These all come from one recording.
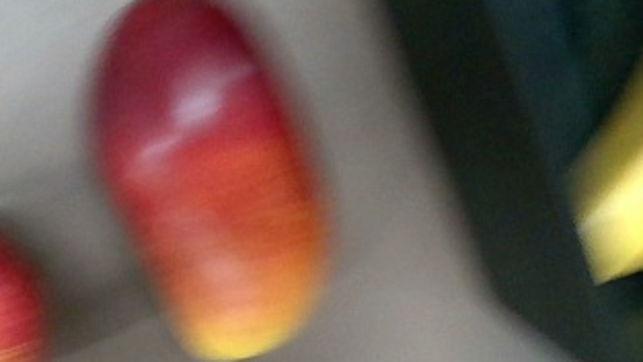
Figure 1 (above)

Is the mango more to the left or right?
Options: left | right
left
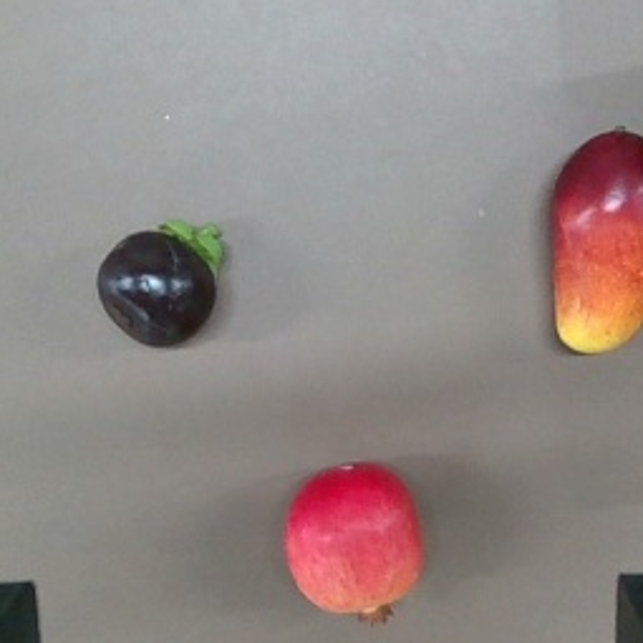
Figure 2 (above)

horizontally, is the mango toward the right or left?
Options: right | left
right
